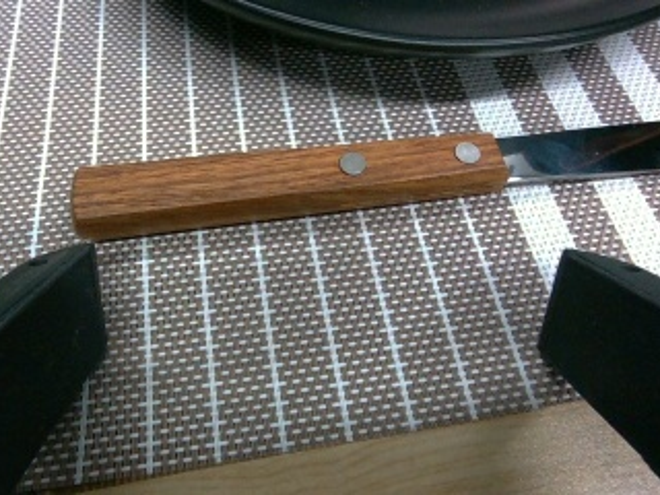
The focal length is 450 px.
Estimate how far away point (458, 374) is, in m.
0.092
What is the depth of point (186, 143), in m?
0.116
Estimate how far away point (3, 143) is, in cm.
11.5
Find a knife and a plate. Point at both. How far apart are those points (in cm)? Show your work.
Knife: at (287, 184), depth ≈ 9.8 cm
Plate: at (452, 25), depth ≈ 10.8 cm
Gap in the image plane ≈ 5.7 cm
Depth gap = 10.8 − 9.8 = 1.0 cm
Distance = √(gap in the image plane² + depth gap²) = √(5.7² + 1.0²) = 5.8 cm
